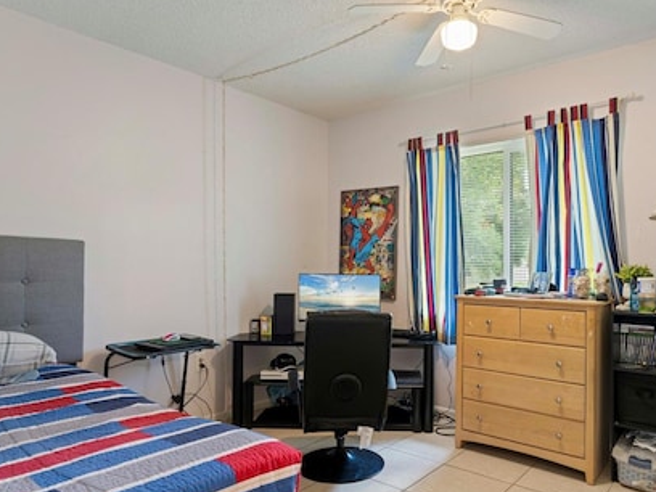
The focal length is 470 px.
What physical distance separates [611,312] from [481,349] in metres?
0.80

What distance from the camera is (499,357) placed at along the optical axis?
2792 millimetres

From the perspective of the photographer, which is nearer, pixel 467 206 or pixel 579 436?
pixel 579 436

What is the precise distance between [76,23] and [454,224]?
2703mm

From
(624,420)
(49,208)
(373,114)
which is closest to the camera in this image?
(624,420)

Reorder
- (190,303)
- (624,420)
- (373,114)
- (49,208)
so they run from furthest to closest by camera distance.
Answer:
1. (373,114)
2. (190,303)
3. (49,208)
4. (624,420)

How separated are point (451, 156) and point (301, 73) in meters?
1.27

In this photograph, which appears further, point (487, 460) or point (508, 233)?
point (508, 233)

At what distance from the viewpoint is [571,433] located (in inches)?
96.8

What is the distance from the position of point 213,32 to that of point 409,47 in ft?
3.89

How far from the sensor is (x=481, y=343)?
9.45 feet

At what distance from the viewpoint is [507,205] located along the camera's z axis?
11.0 feet

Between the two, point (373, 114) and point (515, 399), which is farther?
point (373, 114)

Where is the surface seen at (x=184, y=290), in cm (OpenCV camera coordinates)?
(-100, 32, 346)

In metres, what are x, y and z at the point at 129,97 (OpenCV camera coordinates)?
(-1.26, -0.96, 3.25)

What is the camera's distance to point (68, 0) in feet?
8.76

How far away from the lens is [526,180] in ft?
10.7

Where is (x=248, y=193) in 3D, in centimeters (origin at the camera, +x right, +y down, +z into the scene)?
(-61, -41, 390)

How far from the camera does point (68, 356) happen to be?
2.84 metres

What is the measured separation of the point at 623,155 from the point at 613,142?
10 centimetres

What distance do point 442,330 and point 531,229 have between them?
1.01 m

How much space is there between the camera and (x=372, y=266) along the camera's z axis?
411 cm

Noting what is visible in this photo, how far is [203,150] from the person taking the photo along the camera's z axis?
362 cm
